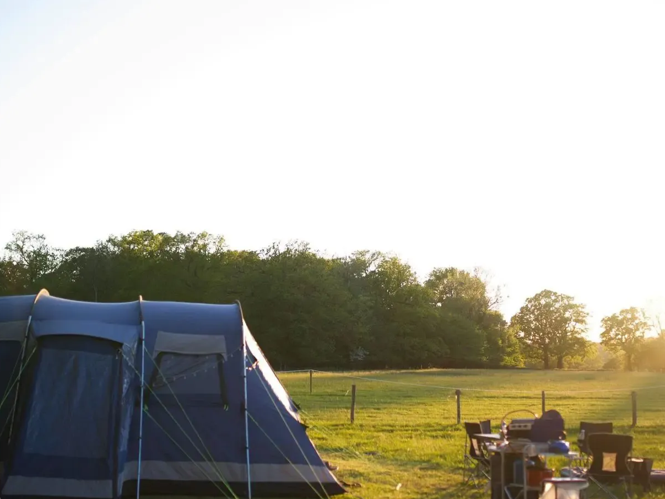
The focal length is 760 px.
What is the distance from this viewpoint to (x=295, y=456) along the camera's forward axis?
37.7 ft

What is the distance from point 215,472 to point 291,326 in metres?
54.1

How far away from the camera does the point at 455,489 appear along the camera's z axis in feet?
39.3

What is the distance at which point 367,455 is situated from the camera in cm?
1576

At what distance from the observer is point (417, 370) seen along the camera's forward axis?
6010cm

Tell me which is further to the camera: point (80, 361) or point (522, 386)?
point (522, 386)

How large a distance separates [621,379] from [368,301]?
25.5 m

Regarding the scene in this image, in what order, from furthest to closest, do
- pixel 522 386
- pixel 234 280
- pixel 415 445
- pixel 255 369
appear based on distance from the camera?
1. pixel 234 280
2. pixel 522 386
3. pixel 415 445
4. pixel 255 369

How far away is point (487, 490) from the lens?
1183cm

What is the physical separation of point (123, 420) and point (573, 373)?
57115 millimetres

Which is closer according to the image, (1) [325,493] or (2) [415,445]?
(1) [325,493]

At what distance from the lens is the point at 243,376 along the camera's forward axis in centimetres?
1169

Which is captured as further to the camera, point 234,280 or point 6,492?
point 234,280

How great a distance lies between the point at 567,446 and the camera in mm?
11203

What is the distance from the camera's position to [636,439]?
19.0 m

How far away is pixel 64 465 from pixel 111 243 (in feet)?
209

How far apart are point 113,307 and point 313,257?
5918 centimetres

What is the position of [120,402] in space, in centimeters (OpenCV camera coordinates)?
(-288, 209, 1050)

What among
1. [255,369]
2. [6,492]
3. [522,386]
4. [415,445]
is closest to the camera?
[6,492]

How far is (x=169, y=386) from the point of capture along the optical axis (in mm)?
11589

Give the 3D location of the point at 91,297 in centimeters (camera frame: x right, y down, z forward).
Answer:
(-1997, 401, 6410)

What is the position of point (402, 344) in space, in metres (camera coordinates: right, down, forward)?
(6.75, 9.12, 72.28)

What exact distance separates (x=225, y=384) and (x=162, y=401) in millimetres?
960
